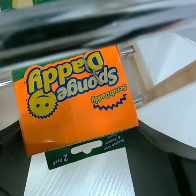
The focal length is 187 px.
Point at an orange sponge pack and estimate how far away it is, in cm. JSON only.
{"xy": [72, 101], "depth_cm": 9.6}
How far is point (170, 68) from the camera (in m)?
0.240
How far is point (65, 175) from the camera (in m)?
0.206
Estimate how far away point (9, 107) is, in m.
0.213
